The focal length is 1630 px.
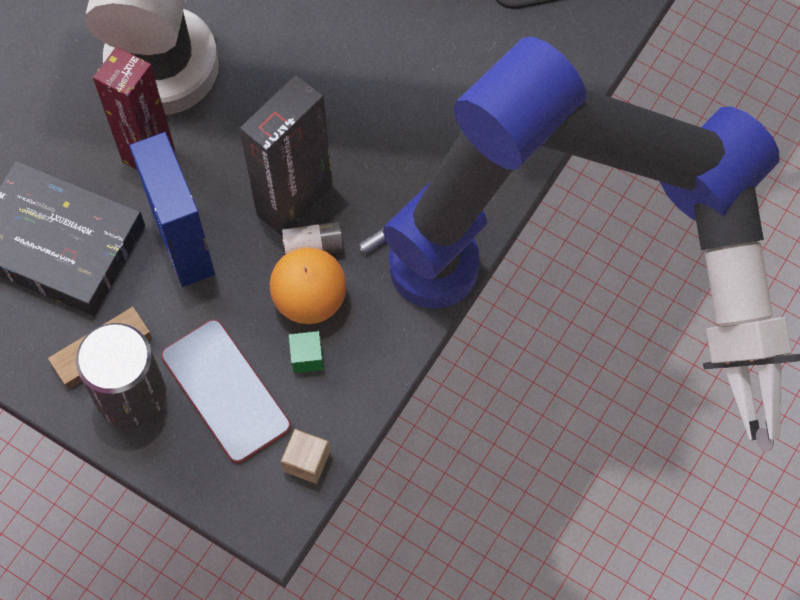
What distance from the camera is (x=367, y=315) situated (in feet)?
5.67

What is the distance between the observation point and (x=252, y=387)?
168.8 centimetres

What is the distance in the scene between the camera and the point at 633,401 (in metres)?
2.50

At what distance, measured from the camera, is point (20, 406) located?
1691mm

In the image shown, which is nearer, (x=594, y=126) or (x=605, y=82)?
(x=594, y=126)

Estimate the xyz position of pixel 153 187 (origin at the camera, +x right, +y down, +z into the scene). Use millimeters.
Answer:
(-243, -111, 1614)

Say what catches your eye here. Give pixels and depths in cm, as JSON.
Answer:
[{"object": "battery", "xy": [314, 238], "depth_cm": 172.7}]

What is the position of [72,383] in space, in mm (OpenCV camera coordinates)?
(-339, 86, 1691)

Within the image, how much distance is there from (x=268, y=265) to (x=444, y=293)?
19.6 centimetres

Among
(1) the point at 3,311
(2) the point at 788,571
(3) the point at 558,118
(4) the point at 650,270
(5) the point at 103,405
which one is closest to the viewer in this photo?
(3) the point at 558,118

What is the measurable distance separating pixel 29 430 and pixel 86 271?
2.787 ft

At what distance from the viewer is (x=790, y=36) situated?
108.45 inches

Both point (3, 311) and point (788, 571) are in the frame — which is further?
point (788, 571)

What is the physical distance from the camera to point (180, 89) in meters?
1.80

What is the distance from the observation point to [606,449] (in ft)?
8.12

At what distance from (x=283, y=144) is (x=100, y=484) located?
101.3 cm

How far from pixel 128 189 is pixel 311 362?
11.70 inches

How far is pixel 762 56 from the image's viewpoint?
274.0 cm
